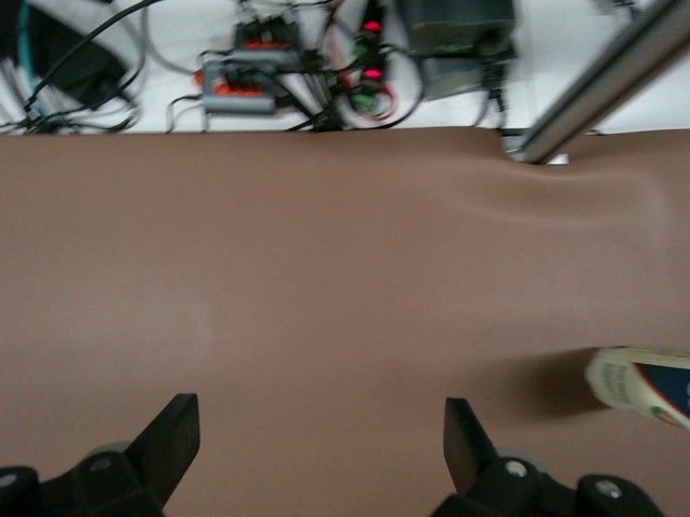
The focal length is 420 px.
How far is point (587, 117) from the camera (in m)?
0.413
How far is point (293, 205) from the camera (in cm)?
54.0
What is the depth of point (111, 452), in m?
0.107
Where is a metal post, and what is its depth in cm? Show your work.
Pixel: (603, 77)
Opposite edges: (589, 67), (623, 104)
Size in pixels = sqrt((623 - 589)^2 + (104 - 67)^2) = 50 px
True size: about 4.6 cm
Distance = focal length * true size / size in pixels = 420 * 4.6 / 50 = 38.6 cm
